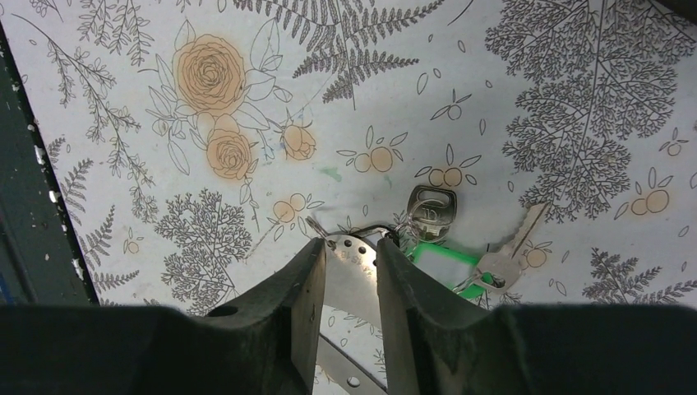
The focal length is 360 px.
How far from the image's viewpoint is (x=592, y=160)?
167 mm

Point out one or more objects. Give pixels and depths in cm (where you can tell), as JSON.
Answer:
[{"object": "green-tagged key", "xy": [444, 263], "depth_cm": 18.8}, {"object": "grey metal keyring", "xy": [351, 280]}]

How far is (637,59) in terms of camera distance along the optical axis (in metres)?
0.154

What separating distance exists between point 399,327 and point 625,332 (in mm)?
50

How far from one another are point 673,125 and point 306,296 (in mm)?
180

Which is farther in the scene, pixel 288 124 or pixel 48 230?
pixel 48 230

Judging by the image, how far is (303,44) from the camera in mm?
173

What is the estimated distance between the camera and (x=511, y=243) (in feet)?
0.594

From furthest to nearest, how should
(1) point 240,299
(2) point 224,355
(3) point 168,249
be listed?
1. (3) point 168,249
2. (1) point 240,299
3. (2) point 224,355

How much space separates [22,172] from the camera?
0.702ft

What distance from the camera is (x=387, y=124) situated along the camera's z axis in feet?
0.579

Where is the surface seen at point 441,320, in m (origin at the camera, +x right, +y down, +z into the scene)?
(0.017, 0.023, 0.068)

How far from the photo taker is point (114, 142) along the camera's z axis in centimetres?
20.1

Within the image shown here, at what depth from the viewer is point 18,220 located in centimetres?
22.4

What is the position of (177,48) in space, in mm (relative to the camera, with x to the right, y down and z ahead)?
(-90, -79, 182)

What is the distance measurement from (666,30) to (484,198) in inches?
4.01

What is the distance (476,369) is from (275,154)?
165mm

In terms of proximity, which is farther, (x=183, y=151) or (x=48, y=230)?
(x=48, y=230)
